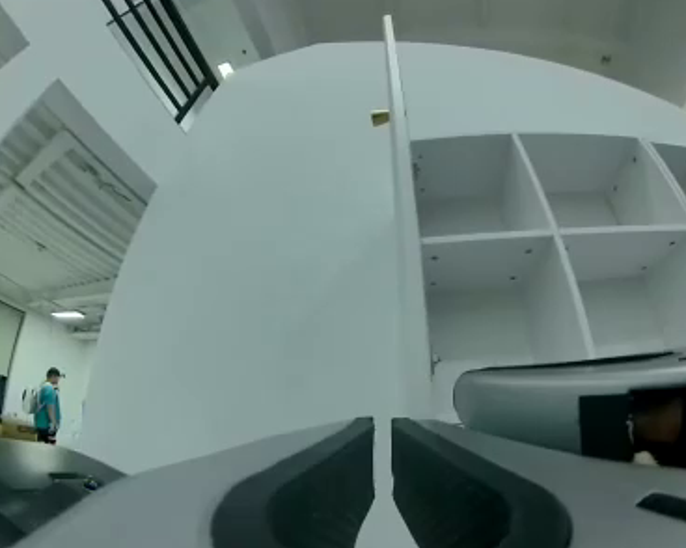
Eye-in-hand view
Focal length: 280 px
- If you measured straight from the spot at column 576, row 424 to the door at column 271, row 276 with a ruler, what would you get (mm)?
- Roughly 862 mm.
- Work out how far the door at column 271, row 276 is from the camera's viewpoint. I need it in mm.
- Roughly 872 mm.
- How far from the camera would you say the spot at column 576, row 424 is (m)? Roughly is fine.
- Roughly 0.06 m.
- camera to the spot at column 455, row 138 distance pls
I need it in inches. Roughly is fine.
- Roughly 24 in.
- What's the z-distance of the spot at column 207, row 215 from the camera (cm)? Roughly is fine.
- Roughly 112 cm.
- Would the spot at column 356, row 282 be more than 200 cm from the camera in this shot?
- No.
